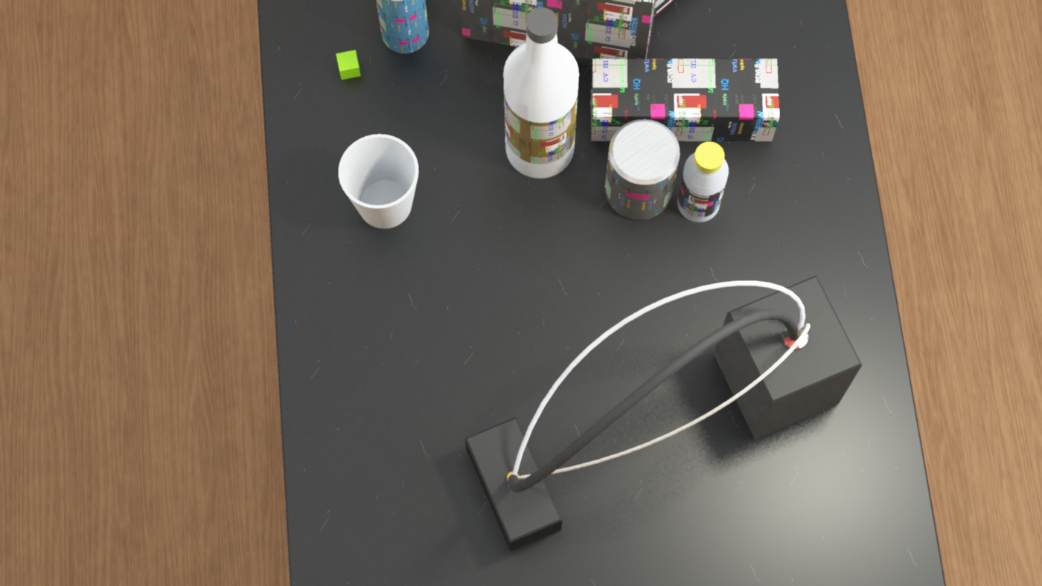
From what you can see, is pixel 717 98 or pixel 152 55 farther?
pixel 152 55

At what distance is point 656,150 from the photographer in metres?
1.926

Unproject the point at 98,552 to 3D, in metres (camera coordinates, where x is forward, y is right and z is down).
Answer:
(2.558, -0.585, 0.359)

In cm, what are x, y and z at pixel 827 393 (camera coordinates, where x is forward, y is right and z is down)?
(187.3, 31.1, 10.2)

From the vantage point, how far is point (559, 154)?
1.987 m

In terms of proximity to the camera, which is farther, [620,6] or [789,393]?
[620,6]

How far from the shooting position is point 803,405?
1.879 m

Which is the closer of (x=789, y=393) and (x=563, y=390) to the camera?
(x=789, y=393)

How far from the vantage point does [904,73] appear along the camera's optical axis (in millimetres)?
2788

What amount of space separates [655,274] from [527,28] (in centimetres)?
35.9

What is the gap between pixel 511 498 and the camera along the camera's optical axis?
1.867 m

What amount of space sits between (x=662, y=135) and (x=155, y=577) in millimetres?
1055

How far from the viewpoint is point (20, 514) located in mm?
2576

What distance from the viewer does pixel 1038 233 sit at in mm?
2705

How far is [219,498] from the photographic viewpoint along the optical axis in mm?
2582

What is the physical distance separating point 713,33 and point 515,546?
63.1cm

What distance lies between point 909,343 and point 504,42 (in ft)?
2.898
